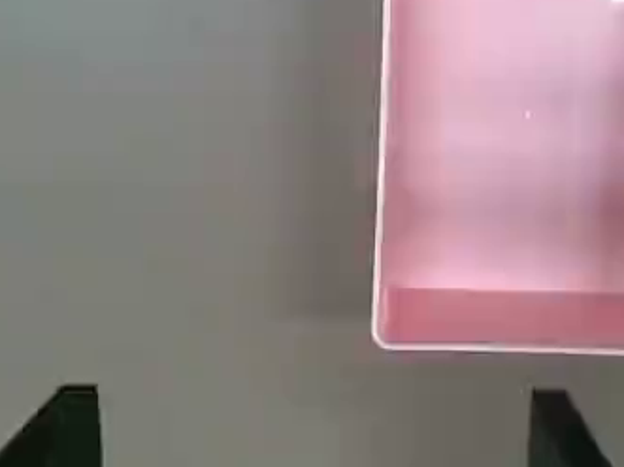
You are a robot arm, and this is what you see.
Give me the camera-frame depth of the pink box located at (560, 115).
around 0.574 metres
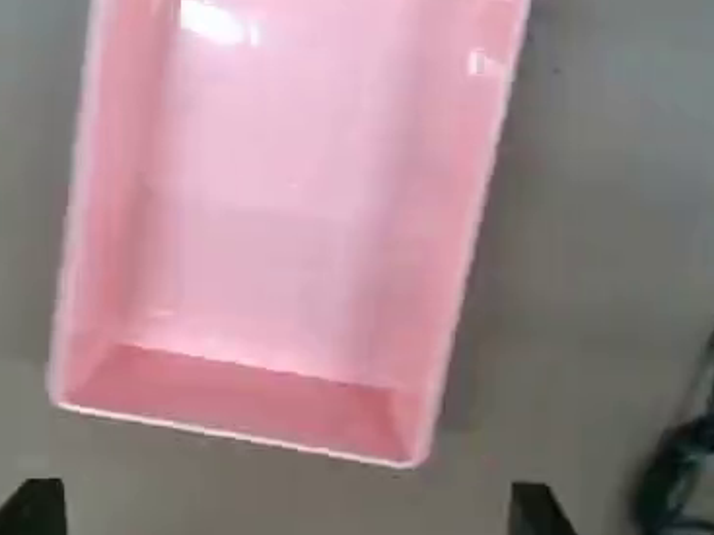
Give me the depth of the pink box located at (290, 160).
around 0.528 metres
